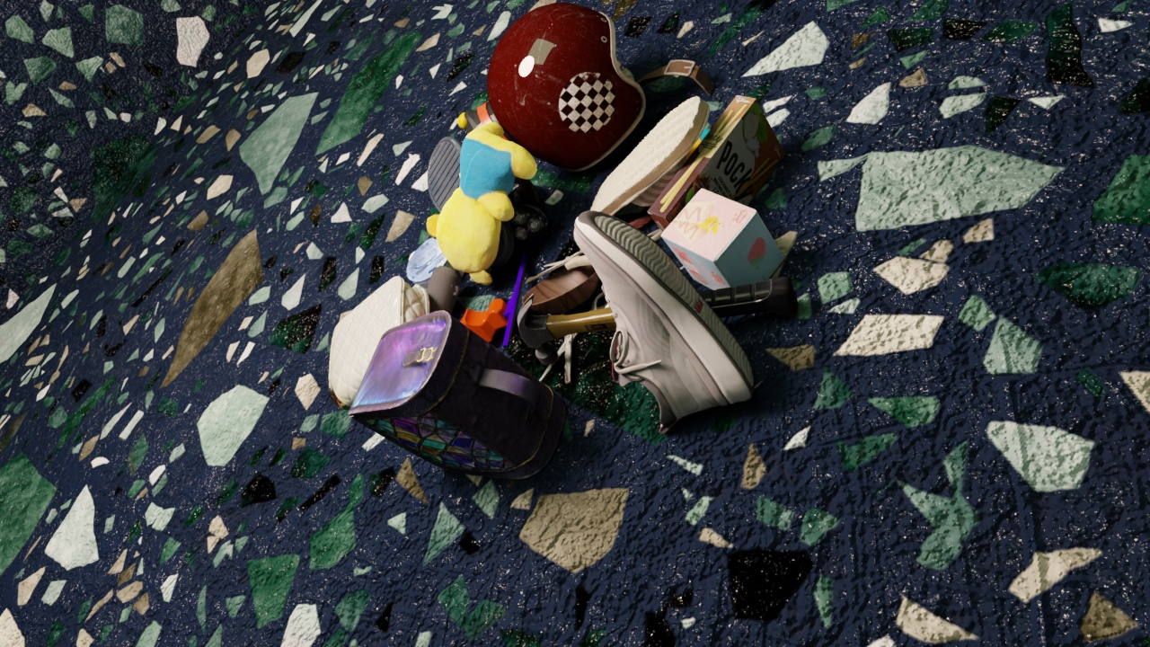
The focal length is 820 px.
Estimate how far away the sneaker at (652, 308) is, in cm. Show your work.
Opposite edges: (581, 212), (736, 403)
Real size across the line of sight ≈ 26.2 cm
Apparent size = √((736 − 581)² + (403 − 212)²) = 246 px
Distance = focal length × real size ÷ apparent size = 820 × 26.2 ÷ 246 = 87.3 cm
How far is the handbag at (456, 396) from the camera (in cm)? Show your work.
Opposite edges: (376, 348), (555, 452)
Real size across the line of sight ≈ 24.7 cm
Apparent size = √((555 − 376)² + (452 − 348)²) = 207 px
Distance = focal length × real size ÷ apparent size = 820 × 24.7 ÷ 207 = 97.8 cm
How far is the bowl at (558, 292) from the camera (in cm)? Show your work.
Opposite edges: (531, 307), (600, 281)
Real size across the line of sight ≈ 9.7 cm
Apparent size = √((600 − 531)² + (307 − 281)²) = 74 px
Distance = focal length × real size ÷ apparent size = 820 × 9.7 ÷ 74 = 107.5 cm
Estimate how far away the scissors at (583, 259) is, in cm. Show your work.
Opposite edges: (525, 280), (661, 230)
Real size across the line of sight ≈ 19.4 cm
Apparent size = √((661 − 525)² + (280 − 230)²) = 145 px
Distance = focal length × real size ÷ apparent size = 820 × 19.4 ÷ 145 = 109.7 cm
